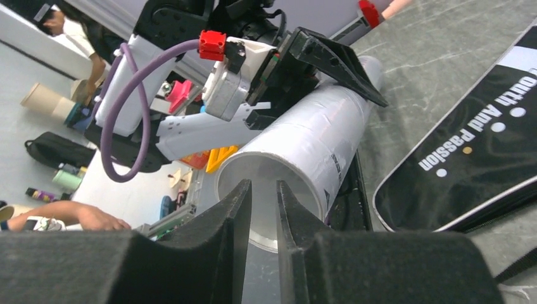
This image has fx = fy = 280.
Input: lateral offset of the white tube seen at (301, 152) from the gripper fingers? Round it. Tell me briefly.
Output: Probably 2 centimetres right.
Input: What's the camera depth reading for the white tube seen at (301, 152)? Round it. Answer in a sentence.
Output: The white tube seen at (301, 152) sits about 15 centimetres away.
